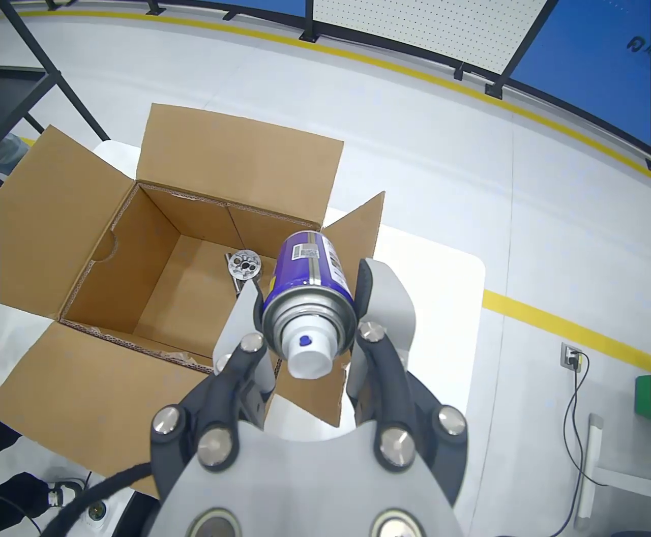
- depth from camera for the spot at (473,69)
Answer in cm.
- Approximately 171.9 cm.
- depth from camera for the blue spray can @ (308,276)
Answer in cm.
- Approximately 10.7 cm.
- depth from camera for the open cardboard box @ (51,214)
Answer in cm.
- Approximately 30.7 cm.
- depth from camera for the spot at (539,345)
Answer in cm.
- Approximately 111.8 cm.
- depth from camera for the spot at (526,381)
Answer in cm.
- Approximately 105.3 cm.
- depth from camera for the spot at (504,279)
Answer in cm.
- Approximately 123.5 cm.
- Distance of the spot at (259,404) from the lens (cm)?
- Approximately 9.0 cm.
